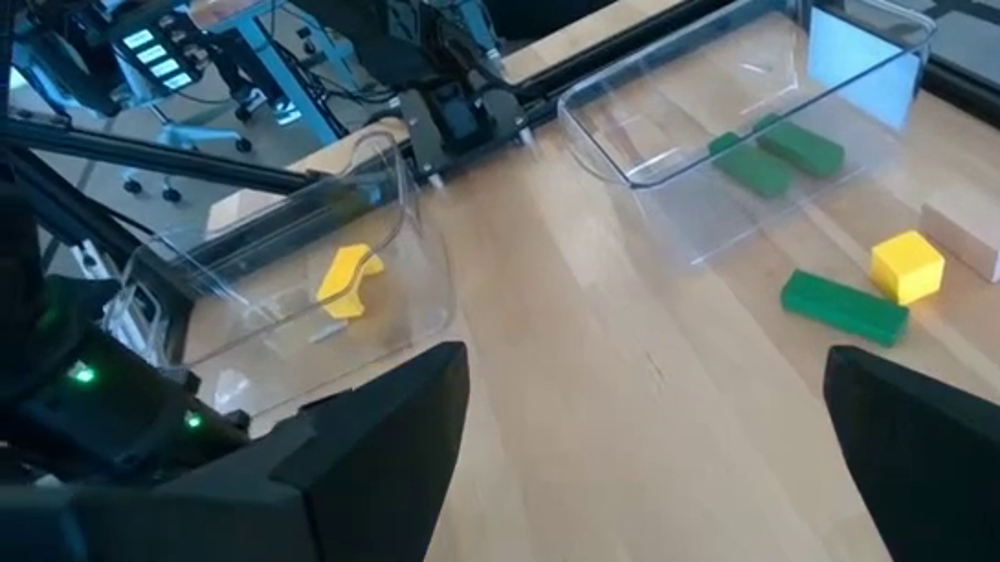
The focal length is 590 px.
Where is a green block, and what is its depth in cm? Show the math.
Position in the image: (854, 311)
Edge pixels: (785, 285), (902, 329)
Size in pixels = √((902 - 785)² + (329 - 285)²) = 125 px
Physical size ≈ 7.3 cm
Distance from the camera = focal length · physical size / size in pixels = 590 · 7.3 / 125 = 34.5 cm
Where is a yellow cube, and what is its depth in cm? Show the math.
Position in the image: (907, 267)
Edge pixels: (882, 243), (932, 293)
Size in pixels = √((932 - 882)² + (293 - 243)²) = 71 px
Physical size ≈ 4.2 cm
Distance from the camera = focal length · physical size / size in pixels = 590 · 4.2 / 71 = 34.9 cm
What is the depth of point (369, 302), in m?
0.516
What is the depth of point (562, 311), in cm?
45.1
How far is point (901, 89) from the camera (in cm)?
39.7
